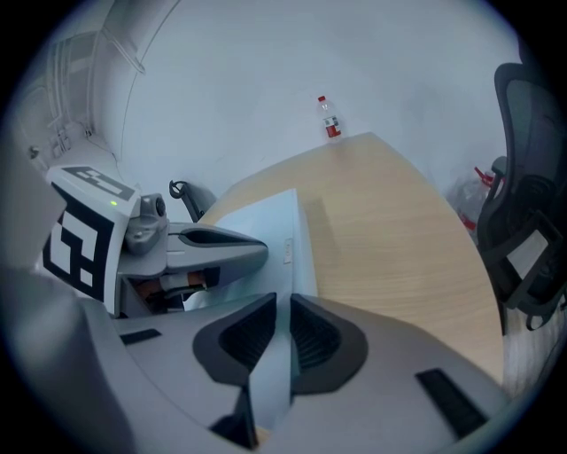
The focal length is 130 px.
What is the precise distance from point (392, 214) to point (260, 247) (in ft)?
0.696

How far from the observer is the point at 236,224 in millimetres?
238

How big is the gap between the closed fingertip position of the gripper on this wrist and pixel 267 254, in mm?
45

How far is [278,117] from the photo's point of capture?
58.7cm

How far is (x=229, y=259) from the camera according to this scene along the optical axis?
99 mm

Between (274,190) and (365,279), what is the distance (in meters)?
0.428

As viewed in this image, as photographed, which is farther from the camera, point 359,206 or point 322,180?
point 322,180

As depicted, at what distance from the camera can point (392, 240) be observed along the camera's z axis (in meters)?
0.157

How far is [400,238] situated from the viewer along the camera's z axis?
153 millimetres

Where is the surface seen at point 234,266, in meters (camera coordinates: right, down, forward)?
(-0.043, 0.033, 0.106)

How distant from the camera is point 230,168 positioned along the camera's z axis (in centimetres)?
90.1

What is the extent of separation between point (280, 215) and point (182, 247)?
0.457 ft

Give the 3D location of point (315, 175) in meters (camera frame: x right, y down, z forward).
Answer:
(0.099, -0.171, 0.419)

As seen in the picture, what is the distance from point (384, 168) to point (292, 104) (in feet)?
1.853

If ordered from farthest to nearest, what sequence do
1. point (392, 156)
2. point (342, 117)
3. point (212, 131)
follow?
point (212, 131) → point (342, 117) → point (392, 156)

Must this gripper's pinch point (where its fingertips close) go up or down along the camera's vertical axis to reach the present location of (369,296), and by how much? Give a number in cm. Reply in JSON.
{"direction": "down", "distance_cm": 2.6}

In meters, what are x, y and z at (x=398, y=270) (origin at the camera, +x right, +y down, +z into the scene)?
(0.136, 0.053, 0.129)

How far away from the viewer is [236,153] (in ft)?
2.626

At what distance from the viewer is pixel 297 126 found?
1.976 ft

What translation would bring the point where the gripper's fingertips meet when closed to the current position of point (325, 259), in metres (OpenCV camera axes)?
(0.066, -0.005, 0.085)

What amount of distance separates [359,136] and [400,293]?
682mm

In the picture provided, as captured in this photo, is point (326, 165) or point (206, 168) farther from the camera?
point (206, 168)

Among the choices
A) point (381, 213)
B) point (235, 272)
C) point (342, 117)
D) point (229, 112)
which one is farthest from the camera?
point (229, 112)

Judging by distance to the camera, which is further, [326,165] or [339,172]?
[326,165]

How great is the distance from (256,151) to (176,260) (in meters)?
0.855

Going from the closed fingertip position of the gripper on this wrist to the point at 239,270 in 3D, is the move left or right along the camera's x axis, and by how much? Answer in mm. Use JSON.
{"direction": "left", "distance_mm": 35}

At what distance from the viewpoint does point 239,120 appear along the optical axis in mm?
631
